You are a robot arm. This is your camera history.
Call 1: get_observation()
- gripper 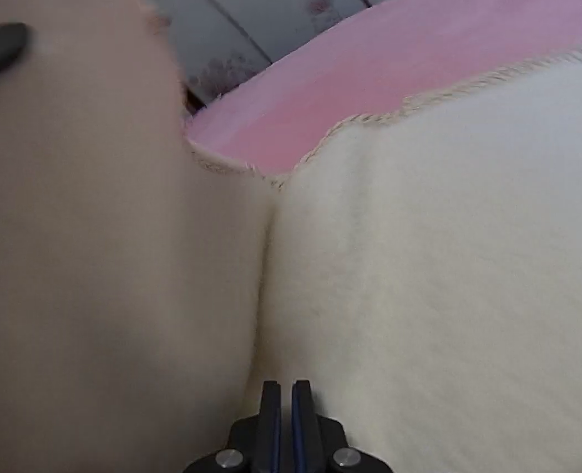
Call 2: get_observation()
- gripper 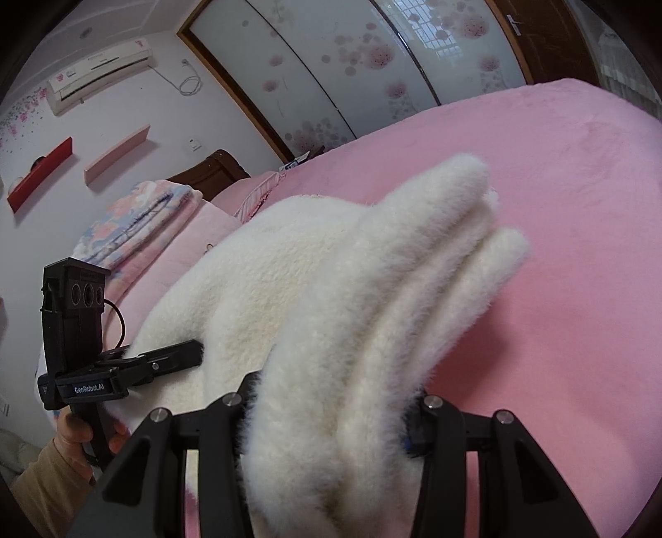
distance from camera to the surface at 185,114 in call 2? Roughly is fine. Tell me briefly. 1280 millimetres, roughly.
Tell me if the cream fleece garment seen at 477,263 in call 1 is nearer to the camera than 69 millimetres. no
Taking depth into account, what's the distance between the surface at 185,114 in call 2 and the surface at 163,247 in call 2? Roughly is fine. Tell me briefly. Estimated: 1386 millimetres.
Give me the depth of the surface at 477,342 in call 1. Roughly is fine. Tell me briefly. Close to 96 millimetres.
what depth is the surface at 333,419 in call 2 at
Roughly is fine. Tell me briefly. The camera is 80 millimetres from the surface at 333,419 in call 2.
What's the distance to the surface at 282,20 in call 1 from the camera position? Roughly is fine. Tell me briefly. Looks like 1691 millimetres.
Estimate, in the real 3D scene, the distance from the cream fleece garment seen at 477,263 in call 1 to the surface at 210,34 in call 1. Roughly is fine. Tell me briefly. They're about 2223 millimetres apart.
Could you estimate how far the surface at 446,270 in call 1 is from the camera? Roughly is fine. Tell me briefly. The depth is 122 millimetres.
